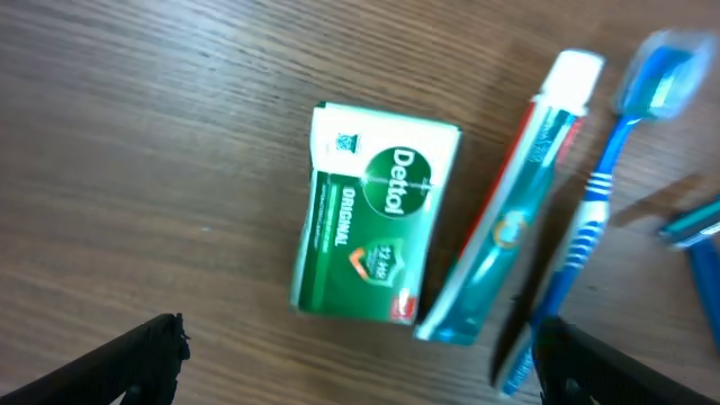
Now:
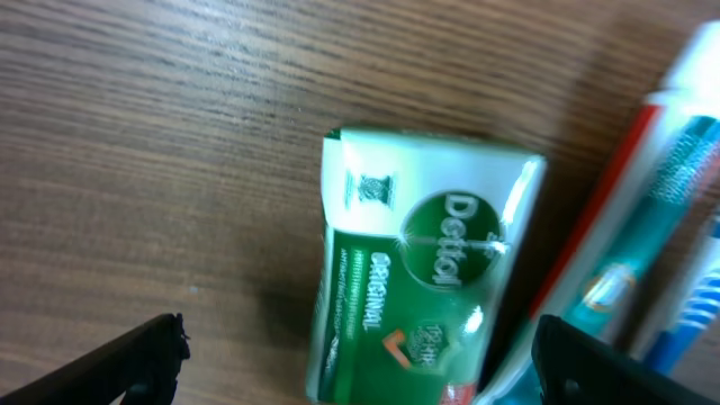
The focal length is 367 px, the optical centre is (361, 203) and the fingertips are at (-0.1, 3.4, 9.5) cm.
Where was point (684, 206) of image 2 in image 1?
[555, 170]
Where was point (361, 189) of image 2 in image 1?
[337, 142]
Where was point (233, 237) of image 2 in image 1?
[240, 188]
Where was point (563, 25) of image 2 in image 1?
[478, 48]
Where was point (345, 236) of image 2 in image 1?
[325, 174]
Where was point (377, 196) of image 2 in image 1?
[348, 147]
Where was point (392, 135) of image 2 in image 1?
[360, 108]
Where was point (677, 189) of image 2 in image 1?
[550, 158]
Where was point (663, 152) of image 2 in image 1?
[539, 132]
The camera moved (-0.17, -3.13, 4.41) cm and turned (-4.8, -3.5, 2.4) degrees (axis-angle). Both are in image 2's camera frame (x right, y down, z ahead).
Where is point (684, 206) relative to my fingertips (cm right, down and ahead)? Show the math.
Match in image 1: (555, 170)
Lens distortion: small
With the camera's turn undone = (555, 170) rotated by (4.8, 3.5, -2.4) degrees = (585, 128)
Disparity in x = 585 - 684 = -99 px
Pixels from centre = 585 - 361 = 224 px
Depth = (focal length * move right - pixels from centre * move ahead) / disparity = (367 * (-0.17) - 224 * 4.41) / (-99) = (-62.39 - 987.84) / (-99) = -1050.23 / (-99) = 10.6 cm
Right of the camera: about 9.5 cm
Down from the camera: about 0.1 cm
Offset = (right, down, depth) - fingertips = (9.5, 0.1, 10.6) - (-0.1, 3.4, 9.5) = (9.6, -3.3, 1.1) cm
Between the fingers? no
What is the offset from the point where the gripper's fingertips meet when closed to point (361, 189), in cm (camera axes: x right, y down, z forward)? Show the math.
Match in image 1: (337, 142)
Lens distortion: small
With the camera's turn undone = (337, 142) rotated by (4.8, 3.5, -2.4) degrees = (356, 111)
Disparity in y = 111 - 189 = -78 px
Pixels from centre = 111 - 203 = -92 px
Depth = (focal length * move down - pixels from centre * move ahead) / disparity = (367 * (-3.13) - (-92) * 4.41) / (-78) = (-1148.71 - (-405.72)) / (-78) = -742.99 / (-78) = 9.5 cm
Right of the camera = (x - centre x) * depth / focal length = (361 - 361) * 9.5 / 367 = 0.0 cm
Down from the camera = (y - centre y) * depth / focal length = (189 - 203) * 9.5 / 367 = -0.4 cm
Offset = (right, down, depth) - fingertips = (0.0, -0.4, 9.5) - (-0.1, 3.4, 9.5) = (0.1, -3.8, 0.0) cm
Between the fingers? no
